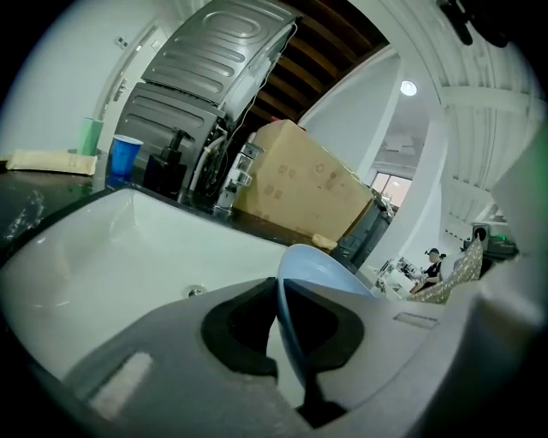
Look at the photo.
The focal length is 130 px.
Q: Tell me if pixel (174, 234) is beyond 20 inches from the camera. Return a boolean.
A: false
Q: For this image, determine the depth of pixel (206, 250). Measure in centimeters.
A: roughly 28.4 centimeters
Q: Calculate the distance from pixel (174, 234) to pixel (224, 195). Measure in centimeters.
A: roughly 15.2 centimeters
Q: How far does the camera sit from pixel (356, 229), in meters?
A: roughly 1.029 meters
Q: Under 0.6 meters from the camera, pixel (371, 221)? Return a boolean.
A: false
